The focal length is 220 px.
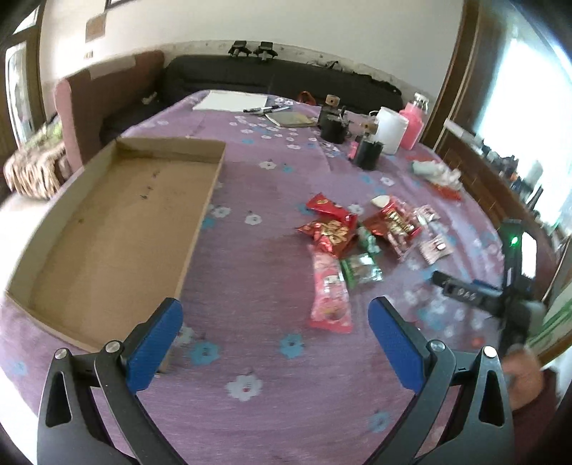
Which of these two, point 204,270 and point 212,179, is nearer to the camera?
point 204,270

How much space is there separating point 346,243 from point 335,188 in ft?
0.449

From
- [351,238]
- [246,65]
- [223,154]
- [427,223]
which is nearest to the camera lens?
[351,238]

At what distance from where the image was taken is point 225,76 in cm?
119.5

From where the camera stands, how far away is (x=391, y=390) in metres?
0.141

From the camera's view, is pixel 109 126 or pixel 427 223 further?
pixel 109 126

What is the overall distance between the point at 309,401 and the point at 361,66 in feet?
6.147

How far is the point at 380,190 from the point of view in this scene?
346 millimetres

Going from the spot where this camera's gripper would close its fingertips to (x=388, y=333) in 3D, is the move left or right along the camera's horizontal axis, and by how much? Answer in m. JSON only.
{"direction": "right", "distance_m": 0.052}

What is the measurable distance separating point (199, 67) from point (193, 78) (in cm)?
10.0

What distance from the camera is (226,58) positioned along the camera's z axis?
1.153m

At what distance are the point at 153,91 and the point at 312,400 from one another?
1872 millimetres

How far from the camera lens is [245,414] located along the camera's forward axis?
120 mm

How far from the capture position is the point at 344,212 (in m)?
0.266

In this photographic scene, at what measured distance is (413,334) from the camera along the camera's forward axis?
7.1 cm

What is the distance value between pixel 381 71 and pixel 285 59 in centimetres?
74.4

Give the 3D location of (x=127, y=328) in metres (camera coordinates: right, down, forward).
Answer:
(-0.124, 0.078, 0.142)

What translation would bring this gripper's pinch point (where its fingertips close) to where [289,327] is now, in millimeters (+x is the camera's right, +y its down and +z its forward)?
(12, 44, 45)

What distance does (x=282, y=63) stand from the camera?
1181mm

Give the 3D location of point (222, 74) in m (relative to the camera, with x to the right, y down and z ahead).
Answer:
(-0.360, -1.095, 1.189)

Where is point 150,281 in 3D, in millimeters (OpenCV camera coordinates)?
(-114, 42, 176)

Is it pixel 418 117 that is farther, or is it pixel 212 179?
pixel 418 117

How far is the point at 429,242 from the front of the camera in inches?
10.52

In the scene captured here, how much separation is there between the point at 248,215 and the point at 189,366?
0.175 m

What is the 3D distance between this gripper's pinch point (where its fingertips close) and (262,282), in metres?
0.073

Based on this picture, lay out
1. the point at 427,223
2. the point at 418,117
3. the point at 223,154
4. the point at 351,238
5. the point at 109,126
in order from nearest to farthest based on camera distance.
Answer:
the point at 351,238
the point at 223,154
the point at 427,223
the point at 418,117
the point at 109,126

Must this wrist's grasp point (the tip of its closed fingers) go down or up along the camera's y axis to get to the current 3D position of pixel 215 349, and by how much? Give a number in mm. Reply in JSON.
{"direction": "down", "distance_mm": 55}
